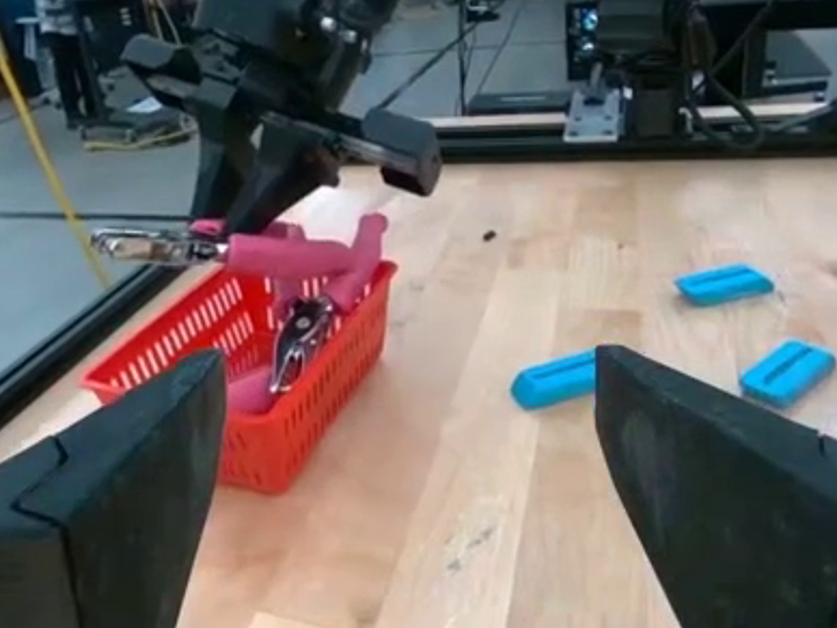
Q1. Left or right of the claw is the blue eraser at column 786, row 374?
A1. Easy: right.

Q2. do i go right to grab the tool basket at column 218, row 318?
A2. No.

Q3. In the gripper frame, where vertically is the blue eraser at column 786, row 374 compared with the gripper's line of pointing in mm?
A3. Move 116mm down.

Q4. How far away along the pointing direction is the tool basket at column 218, row 318 from the gripper fingertips in mm?
A4. Roughly 281mm ahead of the tips.

Q5. What's the distance to the blue eraser at column 786, row 374 from the camera position in mm?
A5. Its depth is about 336mm.

